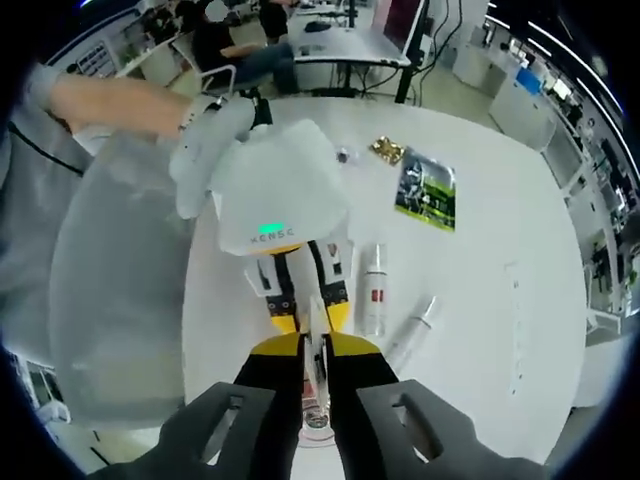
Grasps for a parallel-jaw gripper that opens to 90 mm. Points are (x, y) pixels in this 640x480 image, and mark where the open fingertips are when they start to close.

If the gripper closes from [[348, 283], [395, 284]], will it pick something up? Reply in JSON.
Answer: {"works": true}

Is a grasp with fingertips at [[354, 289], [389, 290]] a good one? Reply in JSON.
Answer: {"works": true}

